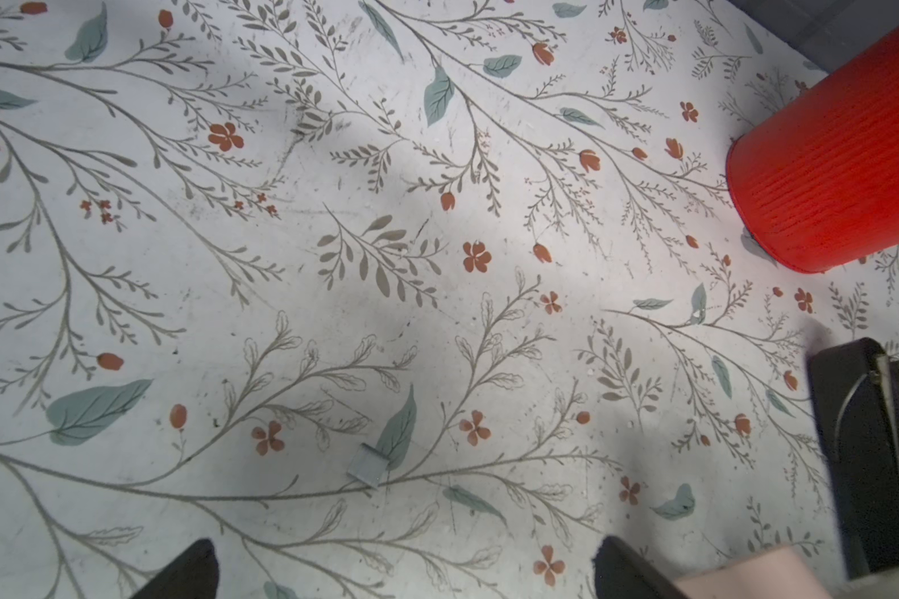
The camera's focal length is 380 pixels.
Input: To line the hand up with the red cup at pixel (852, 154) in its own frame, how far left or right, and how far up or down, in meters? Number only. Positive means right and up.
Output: 0.244, 0.080
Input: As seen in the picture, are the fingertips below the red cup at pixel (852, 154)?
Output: yes
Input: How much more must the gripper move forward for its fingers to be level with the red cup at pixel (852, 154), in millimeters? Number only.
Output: 162
